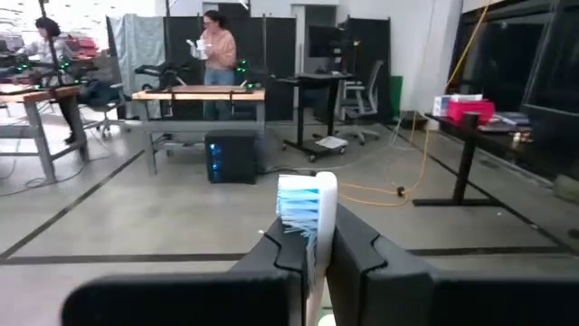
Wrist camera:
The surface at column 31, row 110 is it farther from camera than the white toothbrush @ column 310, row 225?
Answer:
yep
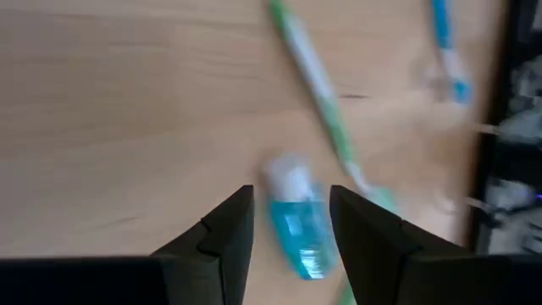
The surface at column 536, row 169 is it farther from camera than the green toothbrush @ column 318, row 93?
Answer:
yep
